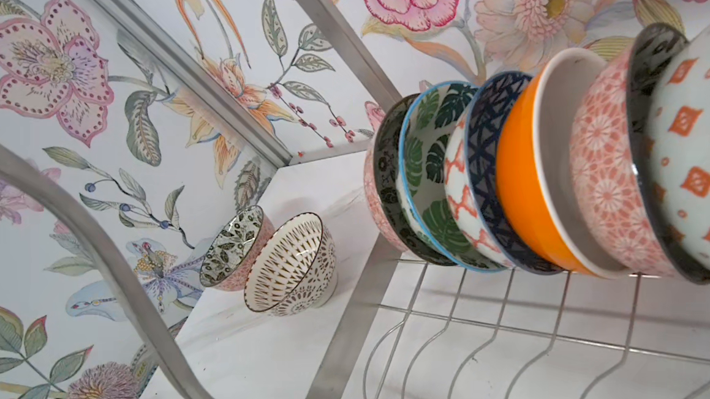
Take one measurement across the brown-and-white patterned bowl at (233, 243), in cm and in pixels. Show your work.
Physical size ~ 11.6 cm
Edges: (216, 287), (258, 206)
Size in pixels = sqrt((258 - 216)**2 + (287 - 206)**2) = 91 px
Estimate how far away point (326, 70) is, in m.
0.56
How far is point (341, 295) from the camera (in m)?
0.44
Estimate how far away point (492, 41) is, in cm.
42.5
